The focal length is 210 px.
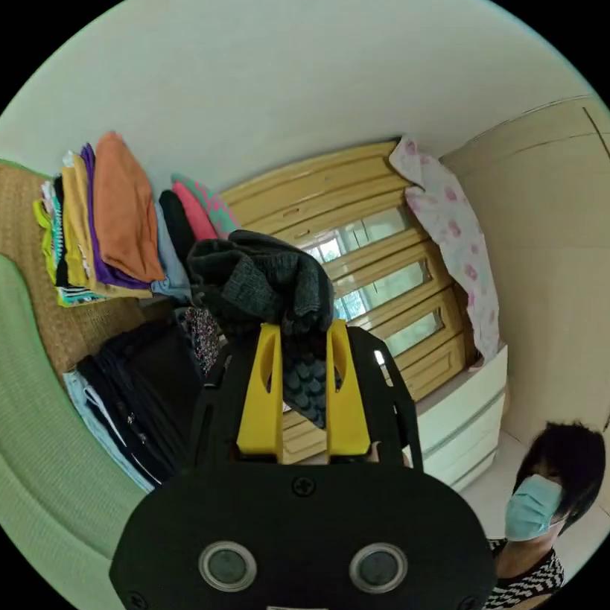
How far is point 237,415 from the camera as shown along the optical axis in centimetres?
6.7

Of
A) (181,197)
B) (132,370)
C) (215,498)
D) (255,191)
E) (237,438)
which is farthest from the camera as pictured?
(255,191)

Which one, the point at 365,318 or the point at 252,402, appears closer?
the point at 252,402

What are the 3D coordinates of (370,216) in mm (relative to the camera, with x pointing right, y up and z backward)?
(387, 535, -1166)

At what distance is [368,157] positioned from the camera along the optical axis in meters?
1.145

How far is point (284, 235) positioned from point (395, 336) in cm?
89.8

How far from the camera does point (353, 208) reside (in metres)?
1.143

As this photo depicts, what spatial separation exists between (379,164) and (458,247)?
0.742m

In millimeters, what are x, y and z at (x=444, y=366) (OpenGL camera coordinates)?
(1046, -428, -1311)

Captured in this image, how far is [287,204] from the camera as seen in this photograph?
106.9cm

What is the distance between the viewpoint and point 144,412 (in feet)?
0.895

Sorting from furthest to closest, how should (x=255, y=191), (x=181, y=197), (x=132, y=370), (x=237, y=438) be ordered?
(x=255, y=191) → (x=181, y=197) → (x=132, y=370) → (x=237, y=438)

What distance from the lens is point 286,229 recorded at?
1071 millimetres

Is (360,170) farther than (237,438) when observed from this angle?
Yes

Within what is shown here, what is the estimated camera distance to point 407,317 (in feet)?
4.086

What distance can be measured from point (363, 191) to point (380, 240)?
1.057 feet

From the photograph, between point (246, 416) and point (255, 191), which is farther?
point (255, 191)

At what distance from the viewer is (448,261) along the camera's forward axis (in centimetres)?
114.9

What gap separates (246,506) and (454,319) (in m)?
1.669

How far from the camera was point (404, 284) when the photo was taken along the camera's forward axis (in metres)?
1.235

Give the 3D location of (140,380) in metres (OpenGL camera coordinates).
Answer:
(-0.288, -0.123, -0.280)

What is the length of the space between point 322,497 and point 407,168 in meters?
1.600

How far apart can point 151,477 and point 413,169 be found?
1839mm
